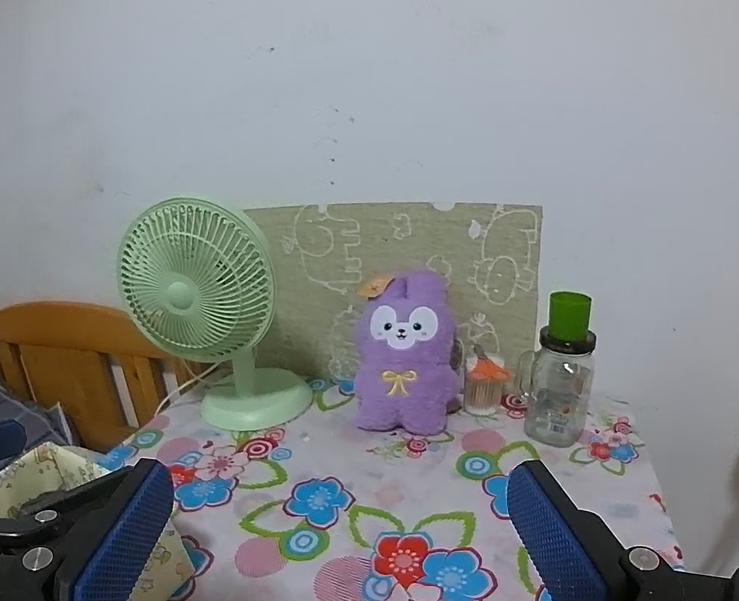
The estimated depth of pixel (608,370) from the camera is 61 cm.
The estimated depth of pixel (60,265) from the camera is 85 cm.
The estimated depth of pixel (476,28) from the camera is 53 cm.
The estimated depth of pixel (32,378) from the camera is 97 cm.
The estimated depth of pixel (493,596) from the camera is 31 cm.
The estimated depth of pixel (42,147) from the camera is 78 cm.
